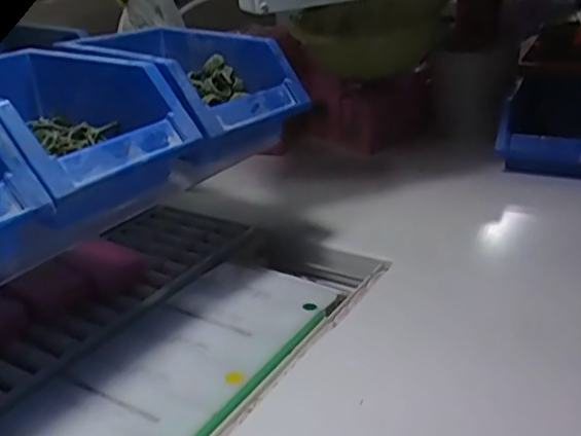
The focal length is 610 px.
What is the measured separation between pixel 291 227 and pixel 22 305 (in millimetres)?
262

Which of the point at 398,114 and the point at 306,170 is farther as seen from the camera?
the point at 398,114

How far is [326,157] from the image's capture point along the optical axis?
2.644ft

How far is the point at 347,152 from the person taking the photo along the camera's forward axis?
0.800m

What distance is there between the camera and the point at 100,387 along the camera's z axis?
39.1 centimetres

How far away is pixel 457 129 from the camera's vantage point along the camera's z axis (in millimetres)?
842

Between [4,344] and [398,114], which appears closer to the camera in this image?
[4,344]

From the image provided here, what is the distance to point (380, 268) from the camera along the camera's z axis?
53.8 centimetres

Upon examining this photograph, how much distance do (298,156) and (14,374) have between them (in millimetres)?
479

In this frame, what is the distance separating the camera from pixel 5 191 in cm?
32.0

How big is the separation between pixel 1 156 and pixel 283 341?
21.5cm

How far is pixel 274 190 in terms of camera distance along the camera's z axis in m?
0.696

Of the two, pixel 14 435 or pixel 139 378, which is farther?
pixel 139 378

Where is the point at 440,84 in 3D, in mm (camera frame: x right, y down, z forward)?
(194, -172, 786)

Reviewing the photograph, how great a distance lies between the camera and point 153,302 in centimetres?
48.9

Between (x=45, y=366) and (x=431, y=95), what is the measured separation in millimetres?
591

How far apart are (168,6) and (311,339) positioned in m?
0.445

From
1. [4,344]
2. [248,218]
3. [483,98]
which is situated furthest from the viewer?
[483,98]

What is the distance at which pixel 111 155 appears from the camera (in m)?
0.376

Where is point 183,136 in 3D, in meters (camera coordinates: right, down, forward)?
(-0.073, -0.056, 0.419)

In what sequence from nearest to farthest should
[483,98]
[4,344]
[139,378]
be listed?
[139,378] < [4,344] < [483,98]

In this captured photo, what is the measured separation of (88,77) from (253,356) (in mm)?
239

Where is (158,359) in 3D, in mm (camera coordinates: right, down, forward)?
(-89, 96, 414)
